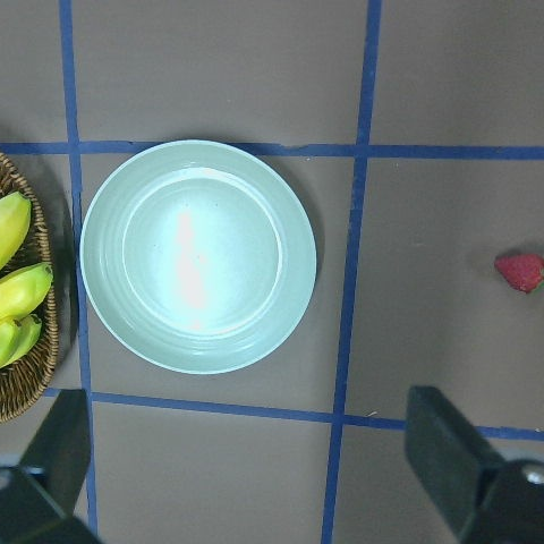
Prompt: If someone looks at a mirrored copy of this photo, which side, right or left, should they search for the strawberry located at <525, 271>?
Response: Left

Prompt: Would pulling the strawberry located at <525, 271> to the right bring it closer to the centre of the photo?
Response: No

